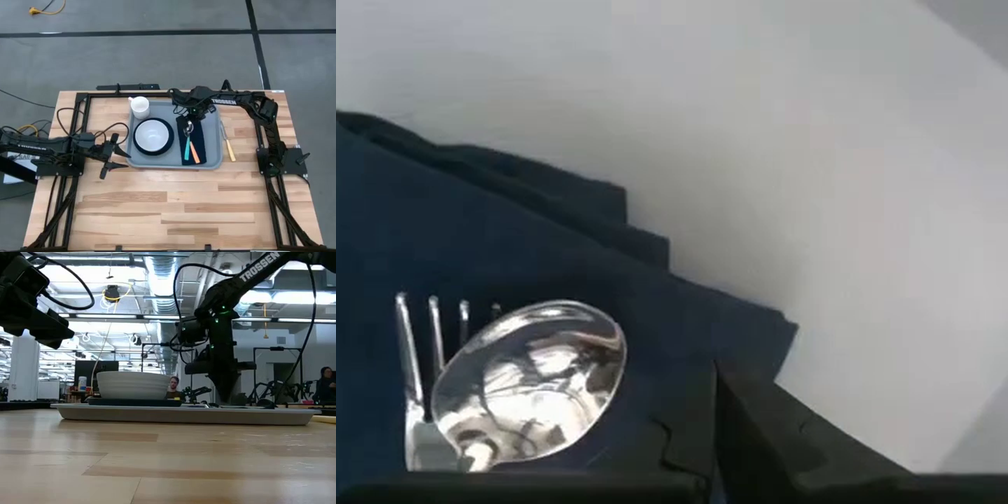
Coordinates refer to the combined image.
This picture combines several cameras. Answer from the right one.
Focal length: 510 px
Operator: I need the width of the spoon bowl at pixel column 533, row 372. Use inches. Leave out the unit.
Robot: 1.9
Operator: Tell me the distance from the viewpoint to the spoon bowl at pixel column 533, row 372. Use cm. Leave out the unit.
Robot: 11.9
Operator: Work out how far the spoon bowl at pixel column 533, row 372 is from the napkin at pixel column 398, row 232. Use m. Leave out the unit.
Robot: 0.045
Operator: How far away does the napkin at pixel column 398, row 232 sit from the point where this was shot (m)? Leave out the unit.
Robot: 0.116
